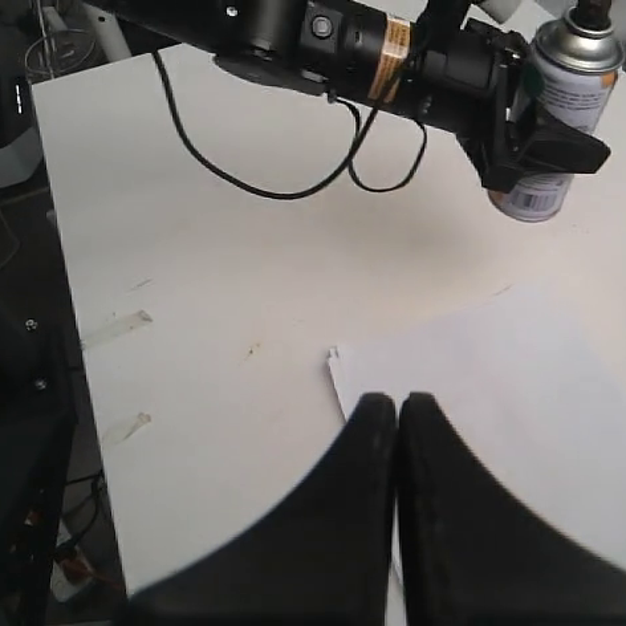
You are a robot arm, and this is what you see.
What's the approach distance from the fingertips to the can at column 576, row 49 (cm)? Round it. 33cm
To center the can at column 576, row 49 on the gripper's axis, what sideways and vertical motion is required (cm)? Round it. Right: 12cm, up: 7cm
